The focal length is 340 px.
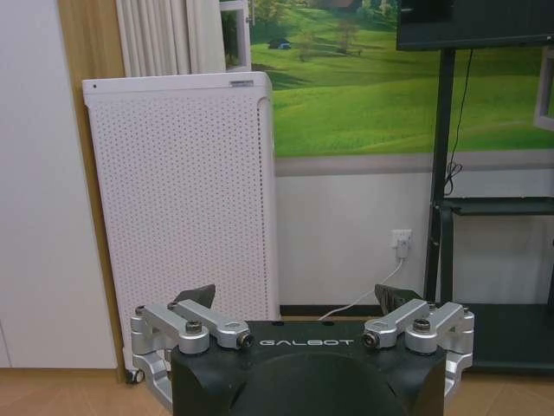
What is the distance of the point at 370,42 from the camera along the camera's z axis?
4.443 feet

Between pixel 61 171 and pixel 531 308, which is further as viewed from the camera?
pixel 531 308

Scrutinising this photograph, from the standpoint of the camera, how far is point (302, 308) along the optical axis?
164.7cm

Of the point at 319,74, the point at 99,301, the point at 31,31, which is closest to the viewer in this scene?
the point at 31,31

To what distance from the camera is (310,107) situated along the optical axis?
1427mm

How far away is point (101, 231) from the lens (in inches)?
44.06

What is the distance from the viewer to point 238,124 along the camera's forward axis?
3.287 ft

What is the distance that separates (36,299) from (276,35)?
4.344ft

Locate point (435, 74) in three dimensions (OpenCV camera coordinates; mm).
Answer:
(626, -557, 1368)

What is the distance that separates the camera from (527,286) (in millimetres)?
1563

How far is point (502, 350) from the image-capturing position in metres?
1.235

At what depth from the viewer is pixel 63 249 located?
1108mm

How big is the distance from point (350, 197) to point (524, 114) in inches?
30.50

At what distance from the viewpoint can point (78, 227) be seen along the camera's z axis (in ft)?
3.569

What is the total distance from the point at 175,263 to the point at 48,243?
419 millimetres

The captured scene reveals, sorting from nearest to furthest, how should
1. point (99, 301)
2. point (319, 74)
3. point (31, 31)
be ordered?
point (31, 31)
point (99, 301)
point (319, 74)

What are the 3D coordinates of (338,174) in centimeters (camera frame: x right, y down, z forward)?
(25.5, -16.7, 148.9)

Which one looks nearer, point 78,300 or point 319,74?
point 78,300

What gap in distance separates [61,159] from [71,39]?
355mm

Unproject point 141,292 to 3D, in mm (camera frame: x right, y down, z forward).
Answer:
(-475, 272, 1156)

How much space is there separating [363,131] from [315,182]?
0.965ft

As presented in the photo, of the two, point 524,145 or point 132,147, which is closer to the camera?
point 132,147

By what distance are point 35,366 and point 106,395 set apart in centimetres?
29.4
